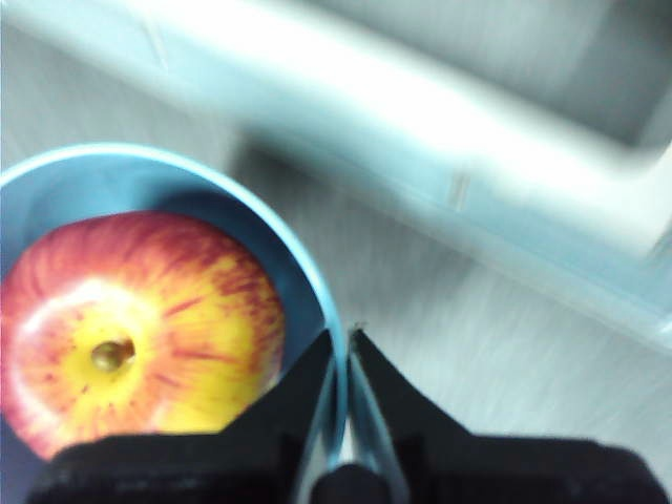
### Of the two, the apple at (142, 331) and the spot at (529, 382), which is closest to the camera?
Looks like the apple at (142, 331).

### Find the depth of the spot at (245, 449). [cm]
Its depth is about 5.6 centimeters.

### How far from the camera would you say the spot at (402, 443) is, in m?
That's 0.070 meters.

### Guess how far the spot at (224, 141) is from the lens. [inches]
The spot at (224, 141) sits about 8.6 inches away.

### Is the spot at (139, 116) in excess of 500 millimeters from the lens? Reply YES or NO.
NO

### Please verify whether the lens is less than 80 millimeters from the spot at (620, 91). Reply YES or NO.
NO

